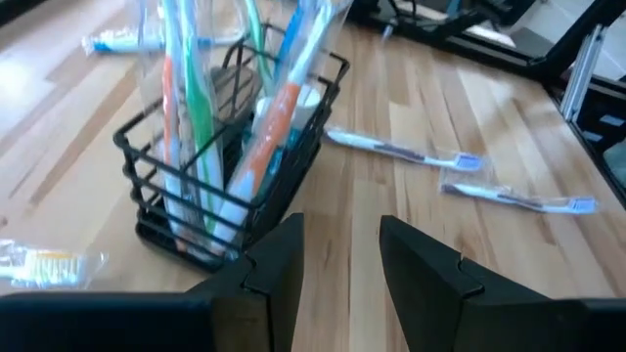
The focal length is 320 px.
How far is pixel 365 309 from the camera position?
0.225 meters

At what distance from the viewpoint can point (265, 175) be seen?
162 mm

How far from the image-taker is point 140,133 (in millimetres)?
269

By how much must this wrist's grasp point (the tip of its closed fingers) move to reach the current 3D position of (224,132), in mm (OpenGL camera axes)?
(-59, 44, -61)

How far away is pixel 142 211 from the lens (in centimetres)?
19.3

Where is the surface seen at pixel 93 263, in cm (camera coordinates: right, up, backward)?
(-13.7, -5.2, -19.4)

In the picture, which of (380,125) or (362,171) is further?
(380,125)

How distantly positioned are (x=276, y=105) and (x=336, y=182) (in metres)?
0.157

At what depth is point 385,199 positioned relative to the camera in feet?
0.971

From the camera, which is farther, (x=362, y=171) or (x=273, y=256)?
(x=362, y=171)

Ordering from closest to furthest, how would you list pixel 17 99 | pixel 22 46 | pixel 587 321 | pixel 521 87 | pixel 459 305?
1. pixel 587 321
2. pixel 459 305
3. pixel 17 99
4. pixel 22 46
5. pixel 521 87

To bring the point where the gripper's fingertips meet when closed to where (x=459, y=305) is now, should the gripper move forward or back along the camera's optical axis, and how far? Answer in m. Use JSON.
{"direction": "back", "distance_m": 0.051}

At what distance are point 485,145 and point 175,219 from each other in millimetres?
373

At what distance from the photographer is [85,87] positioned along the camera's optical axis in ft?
0.923

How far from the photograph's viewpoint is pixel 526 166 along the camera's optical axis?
0.391 meters

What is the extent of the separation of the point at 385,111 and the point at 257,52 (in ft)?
0.686

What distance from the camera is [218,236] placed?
0.174 metres

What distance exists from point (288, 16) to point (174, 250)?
0.392 meters

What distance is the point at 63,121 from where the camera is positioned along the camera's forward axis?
0.832 ft

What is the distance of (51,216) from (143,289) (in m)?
0.082

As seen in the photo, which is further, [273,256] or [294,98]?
[294,98]

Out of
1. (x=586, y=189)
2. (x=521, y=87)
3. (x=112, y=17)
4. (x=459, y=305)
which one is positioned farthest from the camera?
(x=521, y=87)

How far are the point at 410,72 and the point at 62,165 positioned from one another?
0.427 m

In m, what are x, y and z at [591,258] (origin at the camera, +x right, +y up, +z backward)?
(0.280, -0.081, -0.318)

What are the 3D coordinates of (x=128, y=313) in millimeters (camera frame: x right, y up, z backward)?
(-21, -15, -35)

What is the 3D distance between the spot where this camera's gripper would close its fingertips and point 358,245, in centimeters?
15.3

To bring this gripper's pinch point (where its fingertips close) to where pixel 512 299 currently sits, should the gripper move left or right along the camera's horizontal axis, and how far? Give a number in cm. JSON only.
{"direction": "right", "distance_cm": 2.5}
